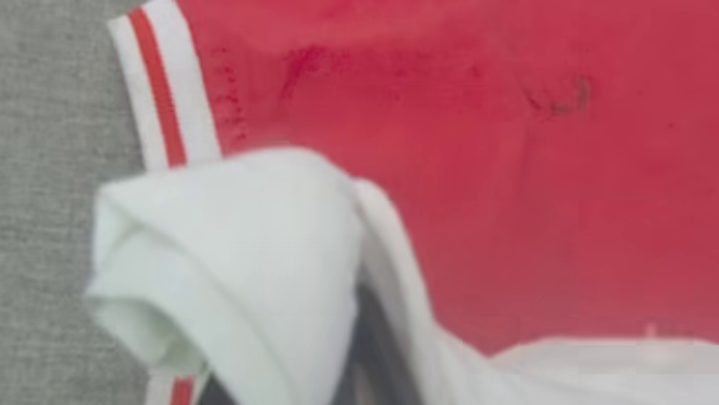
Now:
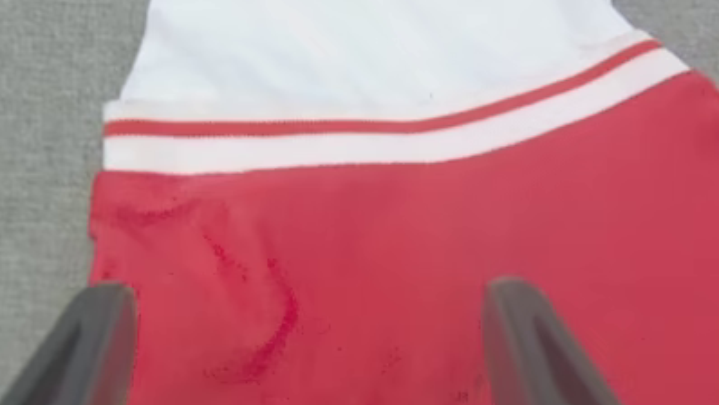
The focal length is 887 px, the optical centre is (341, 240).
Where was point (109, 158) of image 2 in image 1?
moved
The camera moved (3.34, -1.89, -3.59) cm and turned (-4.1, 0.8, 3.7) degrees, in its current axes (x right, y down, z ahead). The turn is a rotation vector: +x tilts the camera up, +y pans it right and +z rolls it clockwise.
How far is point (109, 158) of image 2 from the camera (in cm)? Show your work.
Match in image 1: it moved, so can't triangulate
Depth ≈ 21.7 cm
